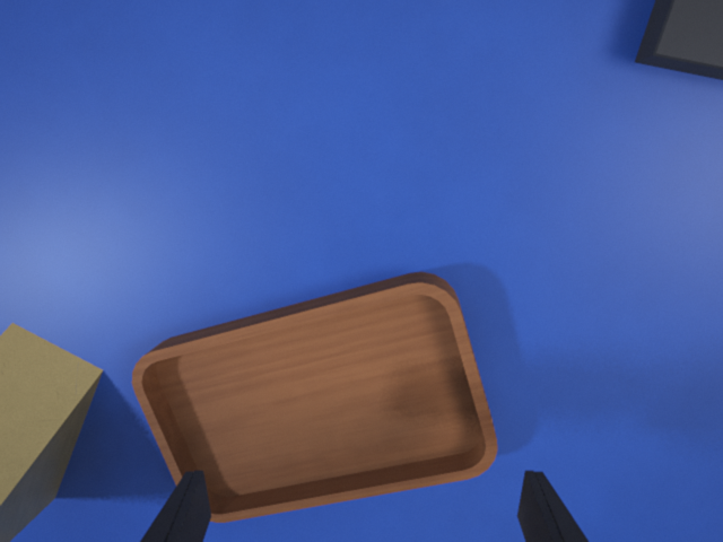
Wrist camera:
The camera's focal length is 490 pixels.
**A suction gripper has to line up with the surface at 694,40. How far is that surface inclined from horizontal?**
0 deg.

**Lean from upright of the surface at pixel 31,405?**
44 deg.

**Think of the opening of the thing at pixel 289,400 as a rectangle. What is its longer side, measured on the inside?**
4.4in.

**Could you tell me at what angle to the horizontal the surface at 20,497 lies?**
90 deg.

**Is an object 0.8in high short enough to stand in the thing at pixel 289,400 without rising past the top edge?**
No.

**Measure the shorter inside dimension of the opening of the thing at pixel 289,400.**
2.5in.

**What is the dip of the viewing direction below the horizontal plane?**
73 deg.

